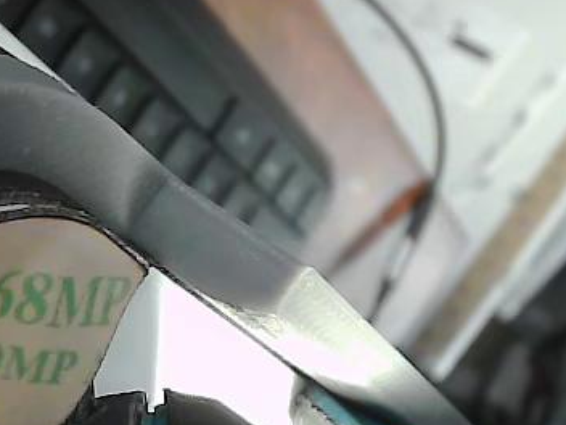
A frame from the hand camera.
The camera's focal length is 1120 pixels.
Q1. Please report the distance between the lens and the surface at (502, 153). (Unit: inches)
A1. That's 63.2 inches.

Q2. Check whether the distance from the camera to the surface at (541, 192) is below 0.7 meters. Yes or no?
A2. no

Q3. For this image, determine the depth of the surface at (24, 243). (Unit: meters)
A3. About 0.101 meters.

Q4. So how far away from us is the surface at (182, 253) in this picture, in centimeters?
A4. Approximately 12.0 centimeters.

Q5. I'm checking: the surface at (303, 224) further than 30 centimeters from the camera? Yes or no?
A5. yes

